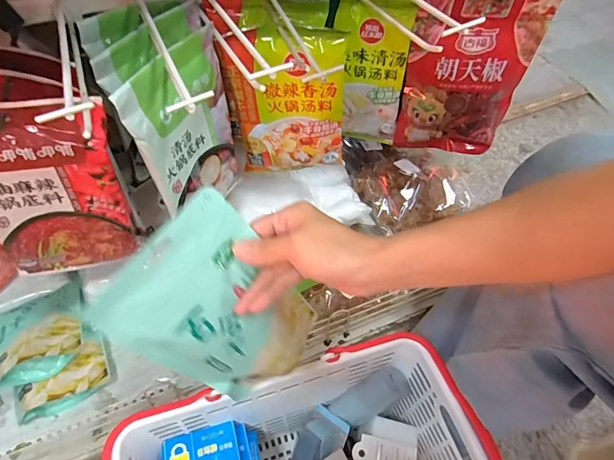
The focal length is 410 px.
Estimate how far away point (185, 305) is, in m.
0.37
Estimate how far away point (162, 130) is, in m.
0.47
